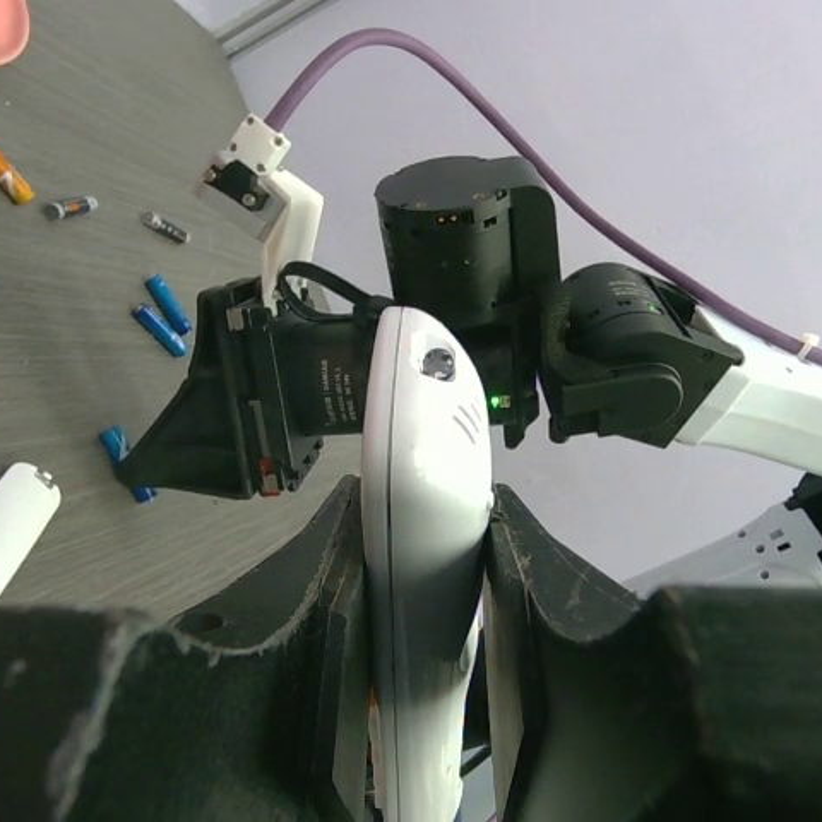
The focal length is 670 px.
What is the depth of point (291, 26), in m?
0.820
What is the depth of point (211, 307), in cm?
29.4
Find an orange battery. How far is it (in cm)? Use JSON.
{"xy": [2, 172], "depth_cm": 34.8}
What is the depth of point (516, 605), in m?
0.081
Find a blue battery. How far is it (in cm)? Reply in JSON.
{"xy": [165, 300], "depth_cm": 44.9}
